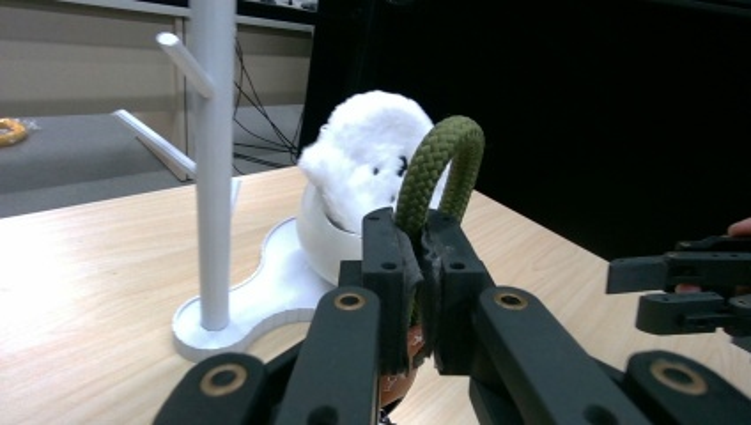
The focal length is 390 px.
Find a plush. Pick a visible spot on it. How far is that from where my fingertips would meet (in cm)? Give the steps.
Where the fingertips would meet: pixel (408, 238), depth ≈ 11.4 cm
Plush: pixel (353, 163), depth ≈ 29.8 cm
Ahead = object depth - fingertip depth = 29.8 - 11.4 = 18.4 cm
Right of the fingertips ≈ -2.7 cm
Down from the fingertips ≈ -4.5 cm
Total distance = √(ahead² + right² + down²) = √(18.4² + (-2.7)² + (-4.5)²) = 19.1 cm
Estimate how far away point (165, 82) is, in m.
1.456
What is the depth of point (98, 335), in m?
0.274
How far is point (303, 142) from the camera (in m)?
1.561
